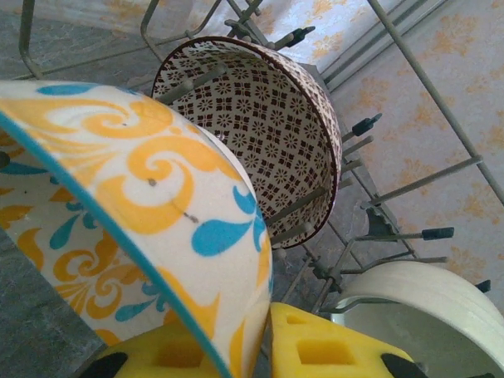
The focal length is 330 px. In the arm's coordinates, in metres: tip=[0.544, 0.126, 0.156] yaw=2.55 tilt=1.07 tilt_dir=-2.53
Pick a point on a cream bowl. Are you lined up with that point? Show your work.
Cream bowl: at (432, 307)
Where the gripper would land if lowered vertically: (127, 347)
Error right in the image ≈ 0.131 m
Error up in the image ≈ 0.018 m
Image right, in the arm's axes = (cos(yaw), sin(yaw)) = (cos(2.55), sin(2.55)) = (-0.830, 0.558)
Image up, in the arm's axes = (-sin(yaw), cos(yaw)) = (-0.558, -0.830)
Move = error right × image right + error up × image up = 0.131 × (-0.830, 0.558) + 0.018 × (-0.558, -0.830) = (-0.119, 0.058) m
New position = tip + move = (0.544, 0.126) + (-0.119, 0.058) = (0.425, 0.184) m
Length of the move = √((-0.119)² + 0.058²) = 0.132 m
Lined up (within 0.02 m)? 0.132 ≥ 0.02, so no
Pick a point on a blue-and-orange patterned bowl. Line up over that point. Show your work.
Blue-and-orange patterned bowl: at (149, 191)
Where the gripper would land if lowered vertically: (127, 347)
Error right in the image ≈ -0.042 m, ignoring height (the point only appears right of the landing spot because of the viewpoint)
Error up in the image ≈ 0.015 m
Image right, in the arm's axes = (cos(yaw), sin(yaw)) = (cos(2.55), sin(2.55)) = (-0.830, 0.558)
Image up, in the arm's axes = (-sin(yaw), cos(yaw)) = (-0.558, -0.830)
Move = error right × image right + error up × image up = -0.042 × (-0.830, 0.558) + 0.015 × (-0.558, -0.830) = (0.026, -0.036) m
New position = tip + move = (0.544, 0.126) + (0.026, -0.036) = (0.570, 0.090) m
Length of the move = √(0.026² + (-0.036)²) = 0.044 m
Lined up already (within 0.02 m)? 0.044 ≥ 0.02, so no
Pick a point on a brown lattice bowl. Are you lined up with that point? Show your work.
Brown lattice bowl: at (266, 141)
Where the gripper would land if lowered vertically: (127, 347)
Error right in the image ≈ 0.043 m
Error up in the image ≈ 0.118 m
Image right, in the arm's axes = (cos(yaw), sin(yaw)) = (cos(2.55), sin(2.55)) = (-0.830, 0.558)
Image up, in the arm's axes = (-sin(yaw), cos(yaw)) = (-0.558, -0.830)
Move = error right × image right + error up × image up = 0.043 × (-0.830, 0.558) + 0.118 × (-0.558, -0.830) = (-0.102, -0.074) m
New position = tip + move = (0.544, 0.126) + (-0.102, -0.074) = (0.442, 0.052) m
Length of the move = √((-0.102)² + (-0.074)²) = 0.126 m
Lined up (within 0.02 m)? 0.126 ≥ 0.02, so no
